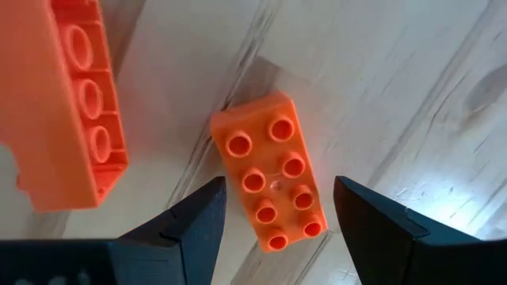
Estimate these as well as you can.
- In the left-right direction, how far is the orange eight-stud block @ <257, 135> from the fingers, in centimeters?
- left: 1.1 centimeters
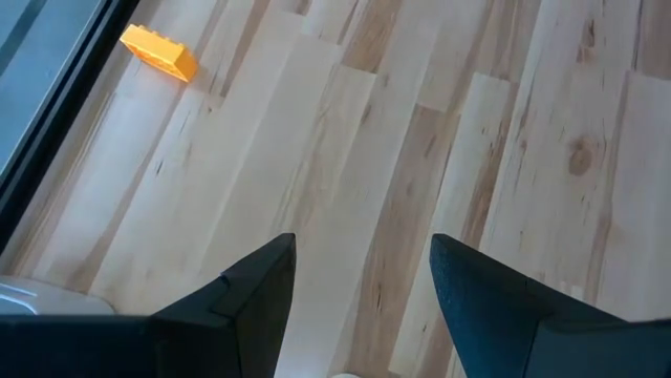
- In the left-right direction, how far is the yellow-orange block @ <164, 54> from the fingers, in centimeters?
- left: 17.4 centimeters
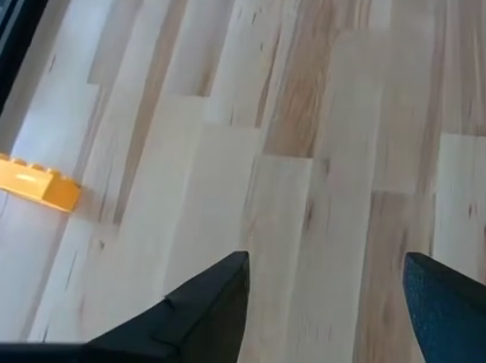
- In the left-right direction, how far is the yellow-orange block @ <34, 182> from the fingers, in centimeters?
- left: 19.6 centimeters
